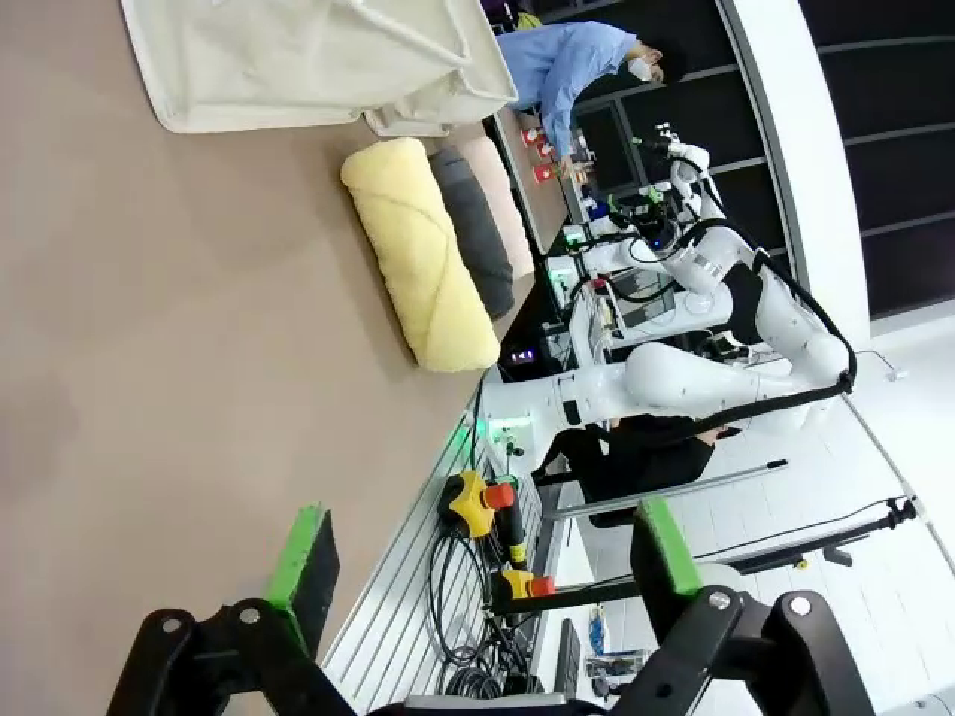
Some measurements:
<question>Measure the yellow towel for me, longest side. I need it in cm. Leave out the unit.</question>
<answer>21.6</answer>
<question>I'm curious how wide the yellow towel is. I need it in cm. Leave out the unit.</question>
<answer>7.2</answer>
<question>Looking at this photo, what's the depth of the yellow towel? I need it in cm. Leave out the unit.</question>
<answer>45.6</answer>
